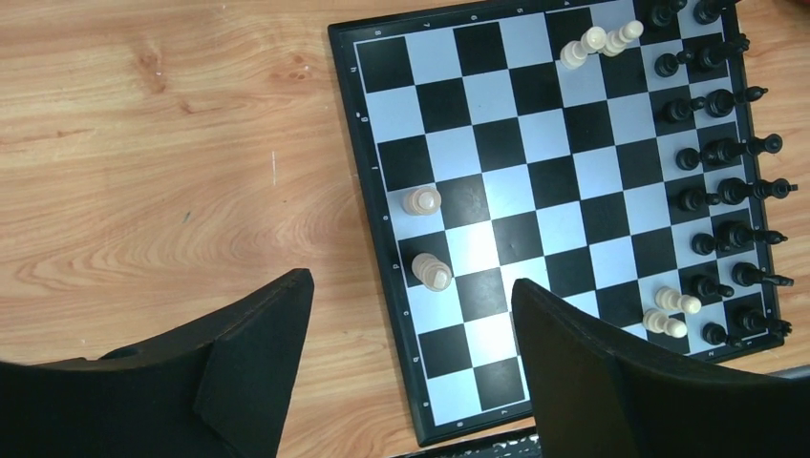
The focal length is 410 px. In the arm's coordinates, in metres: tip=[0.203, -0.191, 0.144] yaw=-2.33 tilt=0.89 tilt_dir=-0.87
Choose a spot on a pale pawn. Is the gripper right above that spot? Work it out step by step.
Pale pawn: at (671, 301)
Going straight down, the gripper lands at: (387, 262)
Offset right in the image ≈ 0.195 m
Offset up in the image ≈ -0.023 m
Image right, in the arm's axes = (cos(yaw), sin(yaw)) = (cos(-2.33), sin(-2.33)) = (-0.688, -0.725)
Image up, in the arm's axes = (-sin(yaw), cos(yaw)) = (0.725, -0.688)
Move = offset right × image right + offset up × image up = 0.195 × (-0.688, -0.725) + (-0.023) × (0.725, -0.688) = (-0.151, -0.126) m
Target = tip + move = (0.203, -0.191) + (-0.151, -0.126) = (0.052, -0.317) m
Length of the move = √((-0.151)² + (-0.126)²) = 0.197 m
Lined up (within 0.02 m)? 0.197 ≥ 0.02, so no
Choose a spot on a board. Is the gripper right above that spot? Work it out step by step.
Board: at (541, 142)
Going straight down, the gripper lands at: (387, 262)
Offset right in the image ≈ 0.100 m
Offset up in the image ≈ 0.082 m
Image right, in the arm's axes = (cos(yaw), sin(yaw)) = (cos(-2.33), sin(-2.33)) = (-0.688, -0.725)
Image up, in the arm's axes = (-sin(yaw), cos(yaw)) = (0.725, -0.688)
Move = offset right × image right + offset up × image up = 0.100 × (-0.688, -0.725) + 0.082 × (0.725, -0.688) = (-0.009, -0.129) m
Target = tip + move = (0.203, -0.191) + (-0.009, -0.129) = (0.194, -0.320) m
Length of the move = √((-0.009)² + (-0.129)²) = 0.129 m
Lined up (within 0.02 m)? 0.129 ≥ 0.02, so no
